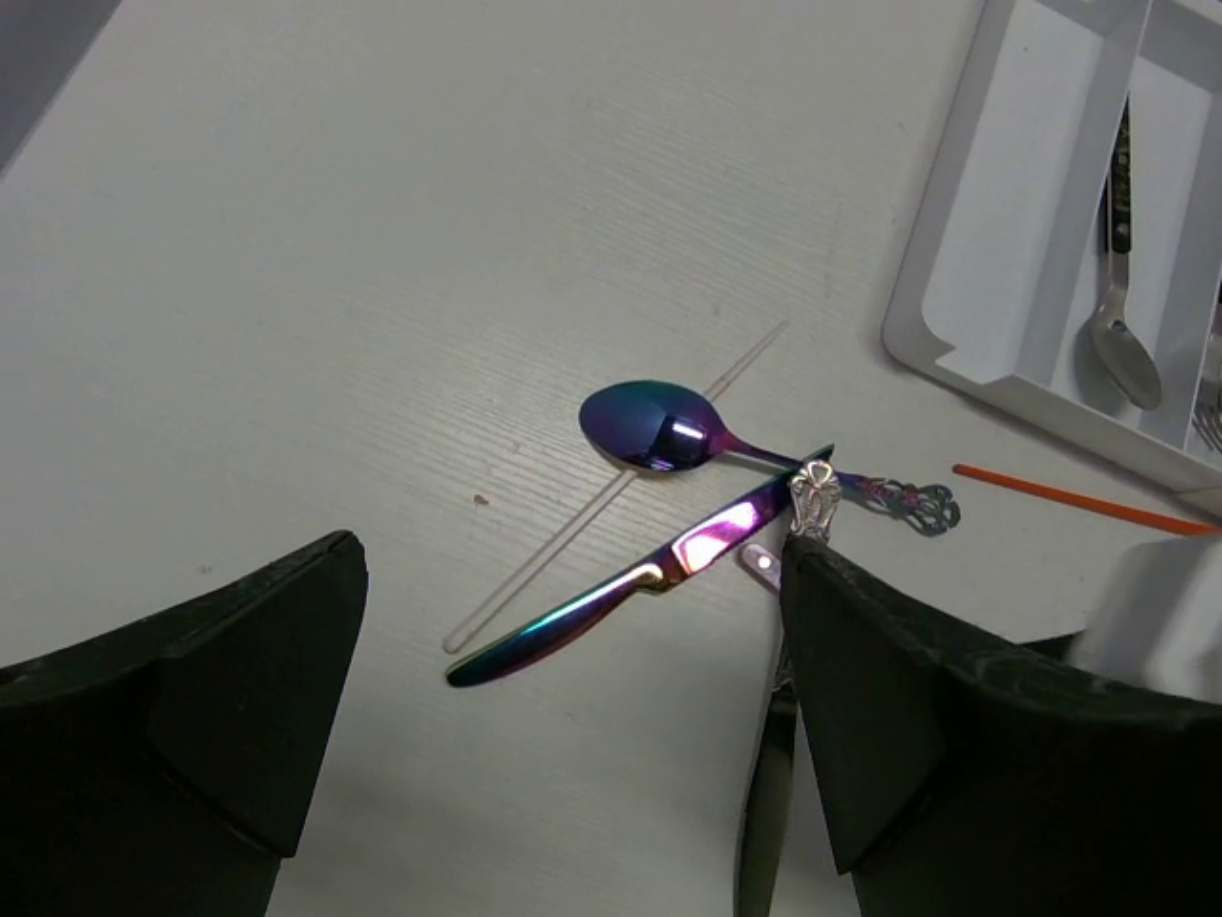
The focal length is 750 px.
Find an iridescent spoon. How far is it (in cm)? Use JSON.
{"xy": [652, 425], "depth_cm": 35.2}
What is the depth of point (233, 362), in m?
0.34
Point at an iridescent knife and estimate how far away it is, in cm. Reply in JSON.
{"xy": [694, 549], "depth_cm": 35.8}
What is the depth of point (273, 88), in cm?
36.0
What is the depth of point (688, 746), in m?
0.34
